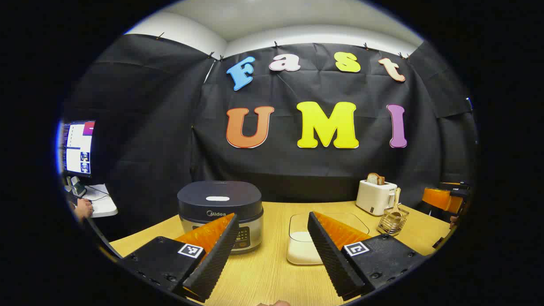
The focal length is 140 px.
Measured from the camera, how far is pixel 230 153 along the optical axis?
80.5 centimetres

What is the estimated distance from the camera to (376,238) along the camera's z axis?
59 mm

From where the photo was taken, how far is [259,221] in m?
0.283

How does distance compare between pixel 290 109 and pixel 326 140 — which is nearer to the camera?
pixel 326 140

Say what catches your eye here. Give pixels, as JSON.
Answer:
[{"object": "monitor", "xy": [77, 148]}, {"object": "wooden spoon", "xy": [396, 203]}, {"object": "pale wooden table", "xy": [266, 270]}, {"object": "wire chopstick holder", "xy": [393, 223]}]

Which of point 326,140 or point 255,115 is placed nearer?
point 326,140

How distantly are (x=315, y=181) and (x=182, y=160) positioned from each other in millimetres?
843

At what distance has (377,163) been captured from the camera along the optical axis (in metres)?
0.597

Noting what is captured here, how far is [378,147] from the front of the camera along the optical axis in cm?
59.5

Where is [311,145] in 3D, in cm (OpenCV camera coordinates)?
(20.4, -4.5, 70.9)

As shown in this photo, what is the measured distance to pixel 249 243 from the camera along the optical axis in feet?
0.822

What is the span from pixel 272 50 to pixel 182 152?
1098mm

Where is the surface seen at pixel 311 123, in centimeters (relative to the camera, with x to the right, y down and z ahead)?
(21.1, -17.6, 70.7)

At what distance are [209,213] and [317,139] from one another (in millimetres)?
631

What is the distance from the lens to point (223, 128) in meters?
0.843

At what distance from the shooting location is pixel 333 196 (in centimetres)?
68.8

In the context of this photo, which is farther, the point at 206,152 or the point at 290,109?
the point at 206,152

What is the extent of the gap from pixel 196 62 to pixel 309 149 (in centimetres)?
118.2
